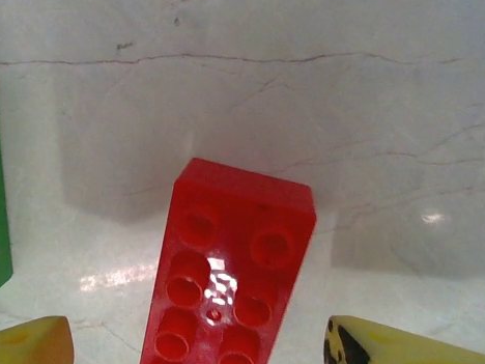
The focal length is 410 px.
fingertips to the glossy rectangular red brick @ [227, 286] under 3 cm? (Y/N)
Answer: Y.
